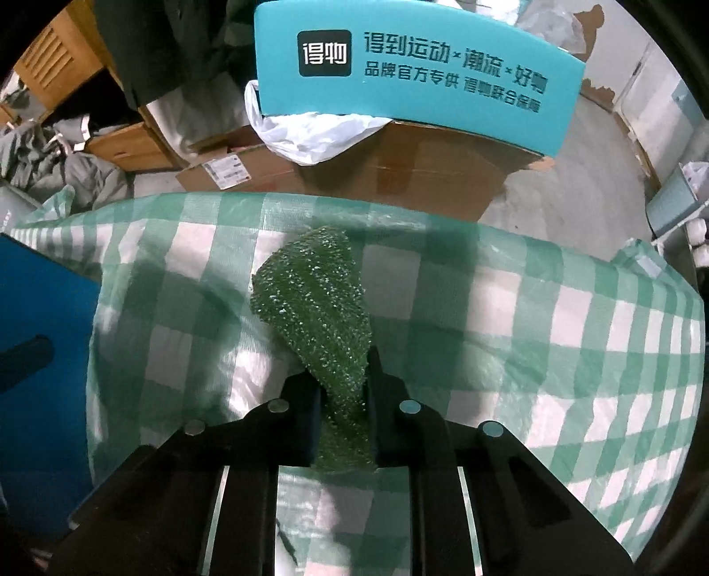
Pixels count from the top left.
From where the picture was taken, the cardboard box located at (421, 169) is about 0.33 m away.
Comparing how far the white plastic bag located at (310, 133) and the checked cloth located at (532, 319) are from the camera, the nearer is the checked cloth.
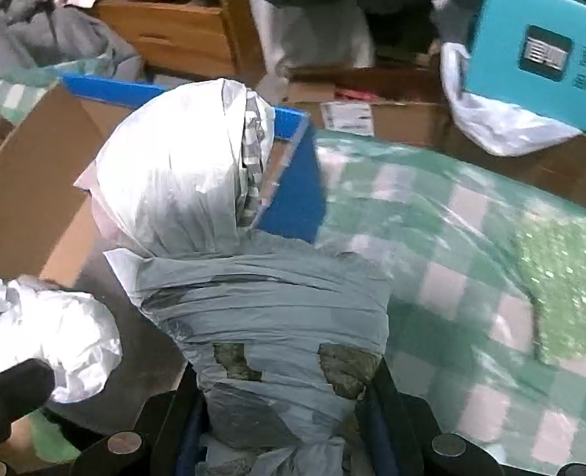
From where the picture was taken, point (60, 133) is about 0.34 m away.
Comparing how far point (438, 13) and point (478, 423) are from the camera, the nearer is point (478, 423).
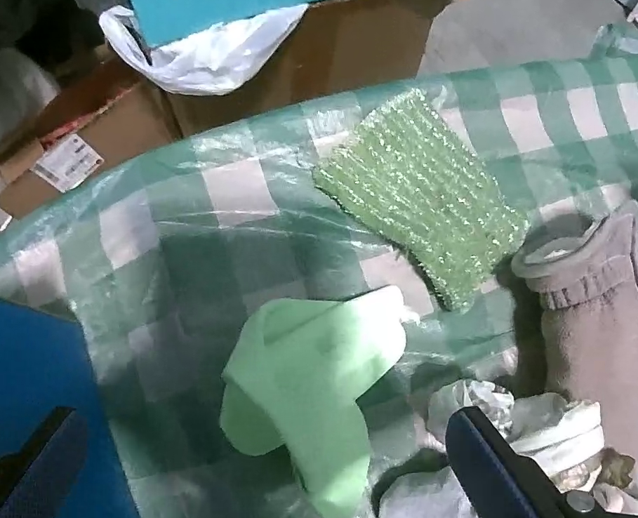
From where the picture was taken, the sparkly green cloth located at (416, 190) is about 0.21 m away.
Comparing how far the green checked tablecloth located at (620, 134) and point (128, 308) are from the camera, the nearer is point (128, 308).
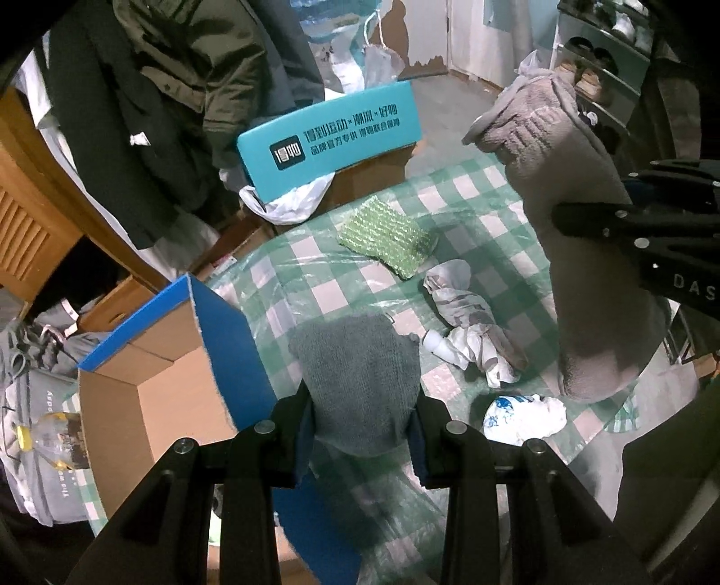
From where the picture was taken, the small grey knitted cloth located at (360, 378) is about 0.10 m away.
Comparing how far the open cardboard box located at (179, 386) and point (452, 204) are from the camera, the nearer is the open cardboard box located at (179, 386).
